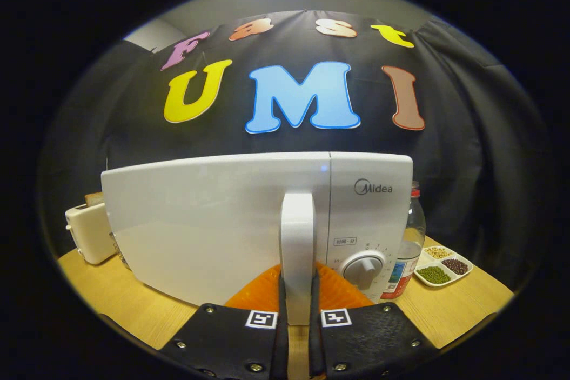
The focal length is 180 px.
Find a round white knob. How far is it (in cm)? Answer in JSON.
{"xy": [363, 268], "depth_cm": 12.7}
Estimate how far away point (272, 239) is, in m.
0.129
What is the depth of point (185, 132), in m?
0.484
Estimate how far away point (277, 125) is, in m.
0.466
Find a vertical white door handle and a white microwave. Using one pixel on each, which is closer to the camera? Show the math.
Vertical white door handle: at (297, 247), depth ≈ 10.1 cm
White microwave: at (207, 231), depth ≈ 12.9 cm
Comparison: 10.1 < 12.9
Closer to the camera: vertical white door handle
